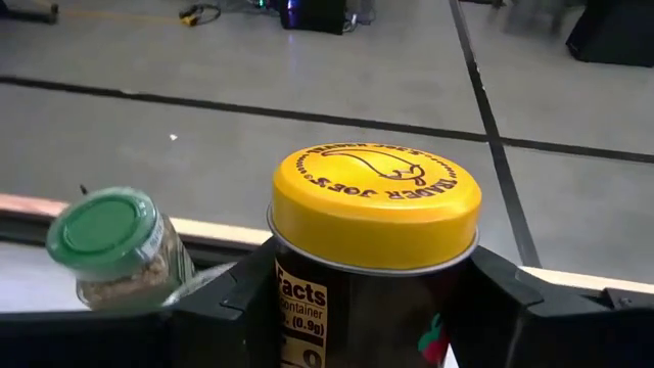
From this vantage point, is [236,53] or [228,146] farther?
[236,53]

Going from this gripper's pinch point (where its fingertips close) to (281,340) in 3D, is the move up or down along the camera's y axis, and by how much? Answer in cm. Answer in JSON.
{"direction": "down", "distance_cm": 1.9}

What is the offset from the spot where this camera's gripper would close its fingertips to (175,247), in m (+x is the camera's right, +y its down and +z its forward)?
(-0.095, 0.015, 0.070)

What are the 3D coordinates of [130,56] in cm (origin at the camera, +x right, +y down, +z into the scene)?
(-127.7, -81.3, 209.1)

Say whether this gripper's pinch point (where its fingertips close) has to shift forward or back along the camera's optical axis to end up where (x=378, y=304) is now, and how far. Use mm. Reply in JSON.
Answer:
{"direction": "back", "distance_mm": 40}

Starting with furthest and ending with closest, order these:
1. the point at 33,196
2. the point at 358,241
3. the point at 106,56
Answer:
the point at 106,56 > the point at 33,196 > the point at 358,241

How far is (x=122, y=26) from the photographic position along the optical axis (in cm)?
235.9

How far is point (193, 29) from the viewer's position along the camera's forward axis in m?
2.395

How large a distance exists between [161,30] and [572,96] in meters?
2.815

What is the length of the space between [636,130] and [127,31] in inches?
130.36

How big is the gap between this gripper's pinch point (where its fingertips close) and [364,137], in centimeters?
163.7

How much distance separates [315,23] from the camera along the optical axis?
2466mm

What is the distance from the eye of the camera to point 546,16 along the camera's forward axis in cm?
296.6

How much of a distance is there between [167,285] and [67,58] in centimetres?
254.8

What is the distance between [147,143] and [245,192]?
23.23 inches

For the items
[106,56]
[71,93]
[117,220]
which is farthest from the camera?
[106,56]

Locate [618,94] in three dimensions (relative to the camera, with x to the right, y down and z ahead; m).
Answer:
(1.889, -0.597, 2.175)

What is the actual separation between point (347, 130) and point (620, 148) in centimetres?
148.1

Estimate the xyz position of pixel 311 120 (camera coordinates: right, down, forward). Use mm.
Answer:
(-110, -346, 1781)

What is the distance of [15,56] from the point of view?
6.562 feet

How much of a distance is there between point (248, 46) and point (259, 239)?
2.297 metres

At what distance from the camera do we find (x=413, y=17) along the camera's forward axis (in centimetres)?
277.0

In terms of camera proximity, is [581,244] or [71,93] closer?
[581,244]

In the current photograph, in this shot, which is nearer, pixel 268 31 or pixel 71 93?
pixel 71 93

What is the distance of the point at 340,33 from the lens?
2.493 m

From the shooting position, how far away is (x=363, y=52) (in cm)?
231.0

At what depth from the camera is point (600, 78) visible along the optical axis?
230.8cm
